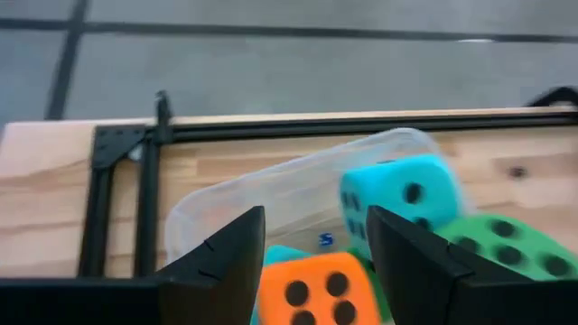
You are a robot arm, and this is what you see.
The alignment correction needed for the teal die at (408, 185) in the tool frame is 8 cm right and 4 cm down.
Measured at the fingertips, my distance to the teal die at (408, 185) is 14 cm.
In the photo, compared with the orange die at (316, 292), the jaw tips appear higher.
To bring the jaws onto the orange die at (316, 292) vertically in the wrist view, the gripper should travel 9 cm down.
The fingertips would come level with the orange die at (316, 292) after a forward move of 6 cm.
